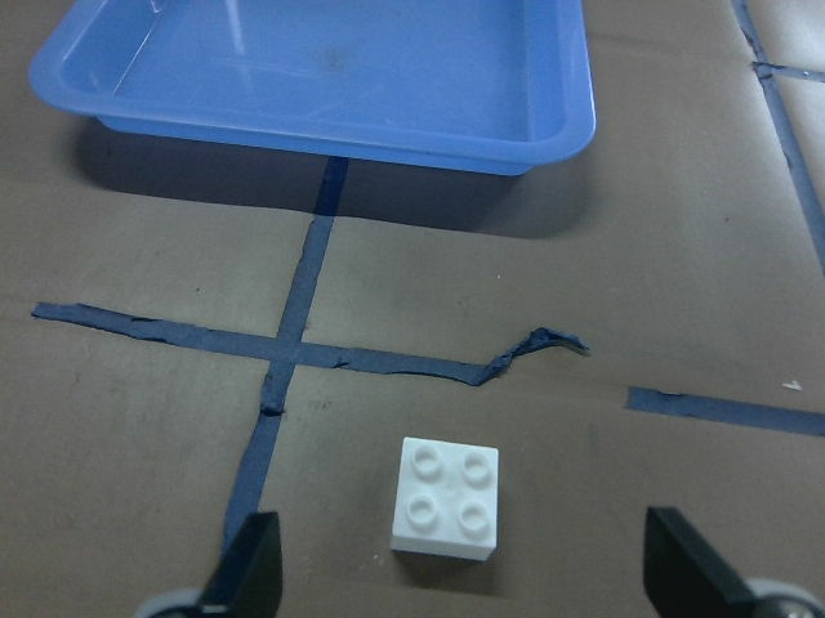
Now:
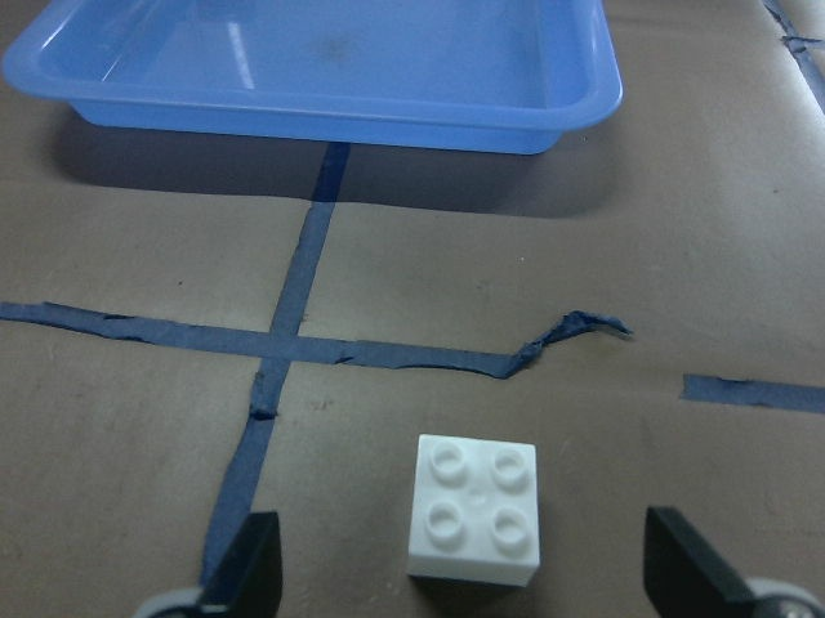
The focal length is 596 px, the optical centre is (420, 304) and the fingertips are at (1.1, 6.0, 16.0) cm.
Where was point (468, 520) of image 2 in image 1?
[441, 509]
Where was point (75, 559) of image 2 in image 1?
[118, 529]
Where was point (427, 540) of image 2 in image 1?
[407, 524]
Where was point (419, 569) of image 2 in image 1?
[400, 546]
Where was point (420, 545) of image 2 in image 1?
[402, 528]
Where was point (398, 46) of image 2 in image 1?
[394, 60]
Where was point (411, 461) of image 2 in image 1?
[396, 456]
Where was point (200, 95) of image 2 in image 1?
[213, 116]
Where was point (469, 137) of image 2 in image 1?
[455, 163]
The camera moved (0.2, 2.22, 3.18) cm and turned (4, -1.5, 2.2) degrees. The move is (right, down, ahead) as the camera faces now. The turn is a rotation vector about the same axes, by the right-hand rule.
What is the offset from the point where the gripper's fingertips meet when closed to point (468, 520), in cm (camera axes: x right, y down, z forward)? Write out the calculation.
Match in image 1: (441, 509)
Lens distortion: small
With the camera's turn undone = (441, 509) rotated by (-4, 1.5, -2.2) degrees = (466, 556)
Parallax in y = 556 - 520 = 36 px
Pixels from centre = 556 - 304 = 252 px
Depth = (focal length * move down - pixels from centre * move ahead) / parallax = (596 * 2.22 - 252 * 3.18) / 36 = (1323.12 - 801.36) / 36 = 521.76 / 36 = 14.5 cm
Right of the camera = (x - centre x) * depth / focal length = (468 - 420) * 14.5 / 596 = 1.2 cm
Down from the camera = (y - centre y) * depth / focal length = (520 - 304) * 14.5 / 596 = 5.3 cm
From the fingertips = (right, down, depth) - fingertips = (1.2, 5.3, 14.5) - (1.1, 6.0, 16.0) = (0.1, -0.7, -1.5) cm
Is that point where the fingertips would close? yes
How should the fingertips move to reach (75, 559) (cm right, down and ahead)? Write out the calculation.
Match in image 1: (118, 529)
Lens distortion: small
With the camera's turn undone = (118, 529) rotated by (-4, 1.5, -2.2) degrees = (138, 586)
Parallax in x = 138 - 75 = 63 px
Pixels from centre = 138 - 420 = -282 px
Depth = (focal length * move right - pixels from centre * move ahead) / parallax = (596 * 0.2 - (-282) * 3.18) / 63 = (119.2 - (-896.76)) / 63 = 1015.96 / 63 = 16.1 cm
Right of the camera = (x - centre x) * depth / focal length = (75 - 420) * 16.1 / 596 = -9.3 cm
Down from the camera = (y - centre y) * depth / focal length = (559 - 304) * 16.1 / 596 = 6.9 cm
From the fingertips = (right, down, depth) - fingertips = (-9.3, 6.9, 16.1) - (1.1, 6.0, 16.0) = (-10.4, 0.9, 0.1) cm
Is that point where the fingertips would close? no
